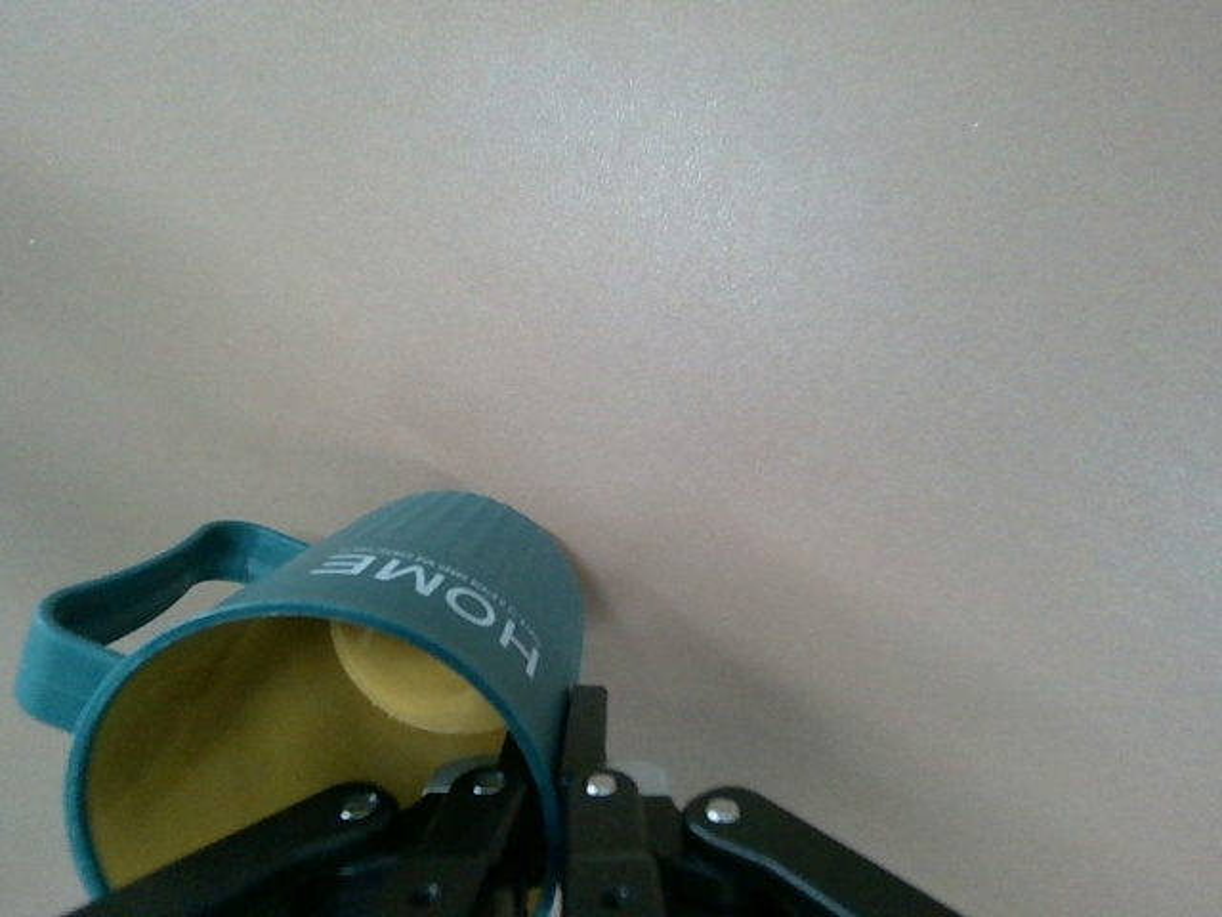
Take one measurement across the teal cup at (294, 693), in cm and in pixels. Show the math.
Actual size ≈ 10.5 cm
Edges: (17, 684), (565, 703)
Apparent size = √((565 − 17)² + (703 − 684)²) = 548 px
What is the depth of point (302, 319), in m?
0.243
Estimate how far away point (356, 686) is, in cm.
20.3
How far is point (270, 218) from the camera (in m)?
0.241
